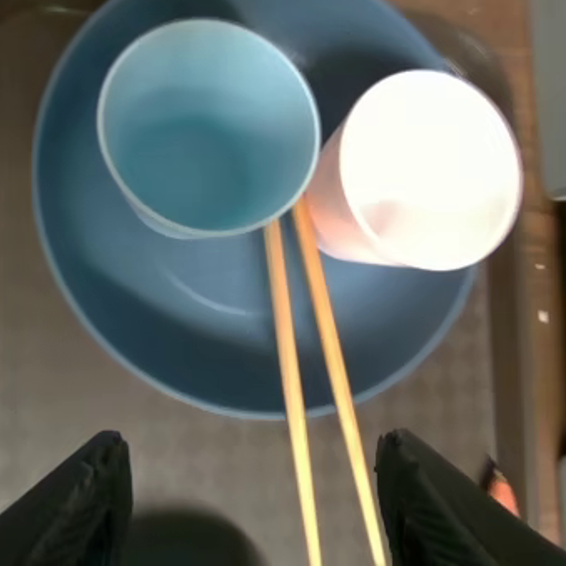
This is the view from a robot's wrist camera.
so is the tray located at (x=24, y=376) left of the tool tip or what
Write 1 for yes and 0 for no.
1
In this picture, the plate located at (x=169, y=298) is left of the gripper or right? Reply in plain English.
With the gripper as reference, the plate located at (x=169, y=298) sits to the left.
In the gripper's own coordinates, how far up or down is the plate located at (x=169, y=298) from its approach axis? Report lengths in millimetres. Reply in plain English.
The gripper's vertical error to the plate located at (x=169, y=298), expressed in its own frame, is 55 millimetres down.
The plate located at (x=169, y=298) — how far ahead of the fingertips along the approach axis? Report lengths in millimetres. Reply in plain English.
The approach depth from the fingertips to the plate located at (x=169, y=298) is about 156 millimetres.
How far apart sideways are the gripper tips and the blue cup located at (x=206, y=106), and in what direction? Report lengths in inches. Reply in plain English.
The lateral move that lines the hand up with the blue cup located at (x=206, y=106) is 0.7 inches left.
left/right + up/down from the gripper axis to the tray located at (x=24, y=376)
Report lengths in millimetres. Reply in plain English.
The in-plane displacement from the gripper axis to the tray located at (x=24, y=376) amounts to 101 millimetres left and 80 millimetres down.
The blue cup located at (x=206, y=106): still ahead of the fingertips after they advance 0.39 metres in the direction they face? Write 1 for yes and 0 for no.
0
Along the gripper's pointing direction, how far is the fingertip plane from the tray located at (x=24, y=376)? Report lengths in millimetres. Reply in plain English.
The forward offset of the tray located at (x=24, y=376) from the gripper's fingertips along the approach axis is 127 millimetres.
